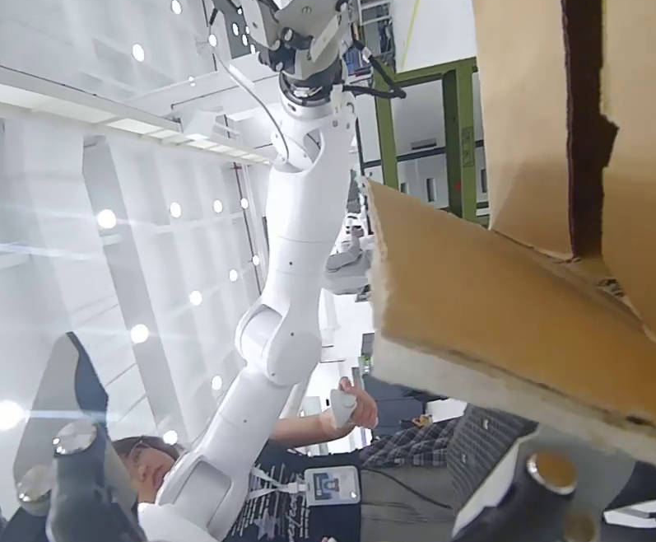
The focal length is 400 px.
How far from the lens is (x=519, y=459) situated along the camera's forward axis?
0.072 m

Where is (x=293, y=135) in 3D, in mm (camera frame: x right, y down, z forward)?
(-45, -155, 475)

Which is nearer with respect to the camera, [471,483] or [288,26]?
[471,483]

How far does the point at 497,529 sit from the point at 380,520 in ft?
2.479

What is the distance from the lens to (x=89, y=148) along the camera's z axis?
4473 mm

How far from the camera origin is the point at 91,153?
176.92 inches

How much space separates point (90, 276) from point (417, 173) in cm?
384.4

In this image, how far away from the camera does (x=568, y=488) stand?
6.7 centimetres

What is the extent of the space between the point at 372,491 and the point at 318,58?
72.5 cm

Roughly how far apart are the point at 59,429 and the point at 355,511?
0.773m

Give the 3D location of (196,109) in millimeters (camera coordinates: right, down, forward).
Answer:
(-1873, -2212, 5550)

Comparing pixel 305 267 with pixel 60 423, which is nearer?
pixel 60 423

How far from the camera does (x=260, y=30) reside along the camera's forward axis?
33.9 cm

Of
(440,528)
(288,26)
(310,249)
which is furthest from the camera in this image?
(440,528)

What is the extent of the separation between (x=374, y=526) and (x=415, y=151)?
1710mm

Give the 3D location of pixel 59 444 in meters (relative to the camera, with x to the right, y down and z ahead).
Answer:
(-0.058, 0.037, 0.075)

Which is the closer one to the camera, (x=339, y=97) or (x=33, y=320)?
(x=339, y=97)

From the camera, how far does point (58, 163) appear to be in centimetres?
403.9

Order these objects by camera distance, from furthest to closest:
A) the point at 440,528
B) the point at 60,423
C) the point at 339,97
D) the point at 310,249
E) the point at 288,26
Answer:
the point at 440,528, the point at 310,249, the point at 339,97, the point at 288,26, the point at 60,423

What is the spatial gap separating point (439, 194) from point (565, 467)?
6.739ft

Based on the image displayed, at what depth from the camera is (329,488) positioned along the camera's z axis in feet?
2.516

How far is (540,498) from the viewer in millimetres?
66

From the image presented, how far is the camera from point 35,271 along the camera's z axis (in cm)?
364.1
